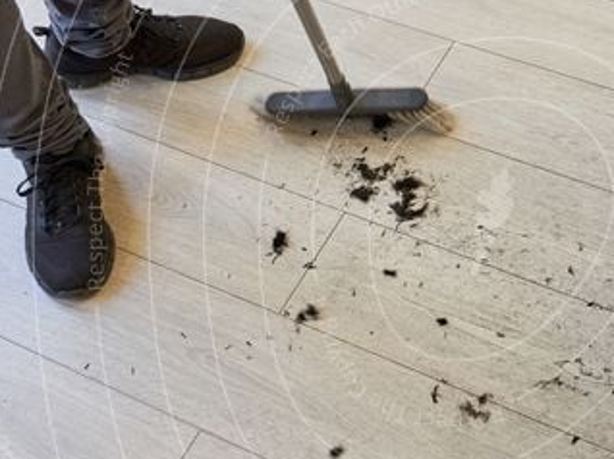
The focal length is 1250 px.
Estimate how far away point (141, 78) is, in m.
1.809
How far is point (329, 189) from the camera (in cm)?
166.7
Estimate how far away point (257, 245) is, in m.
1.626
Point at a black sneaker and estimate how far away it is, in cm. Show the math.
Pixel: (153, 51)
Edge pixels: (51, 62), (242, 41)
Apparent size = √((242 - 51)² + (62 - 41)²) = 192 px
Physical size ≈ 27.4 cm
Distance from the camera = focal length × physical size / apparent size = 1250 × 27.4 / 192 = 178.4 cm
